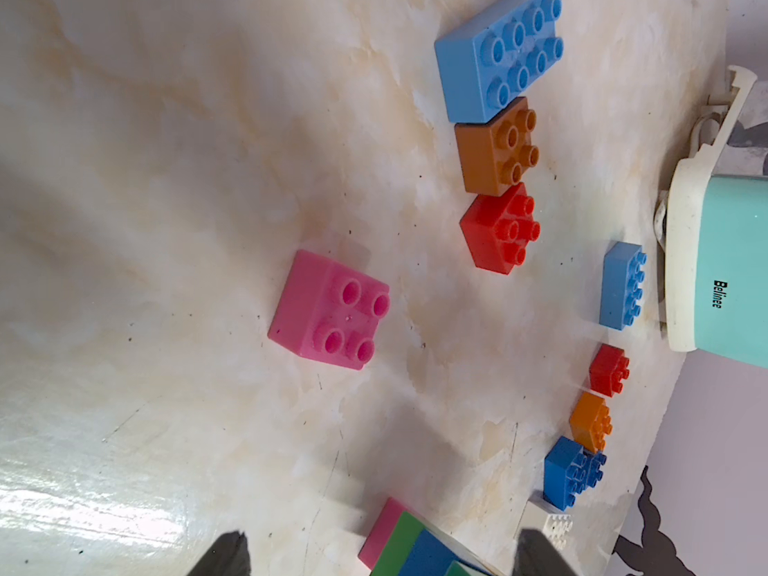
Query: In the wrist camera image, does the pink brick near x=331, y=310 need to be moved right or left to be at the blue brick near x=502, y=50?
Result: right
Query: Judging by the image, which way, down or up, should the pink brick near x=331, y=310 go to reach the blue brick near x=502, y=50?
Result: up
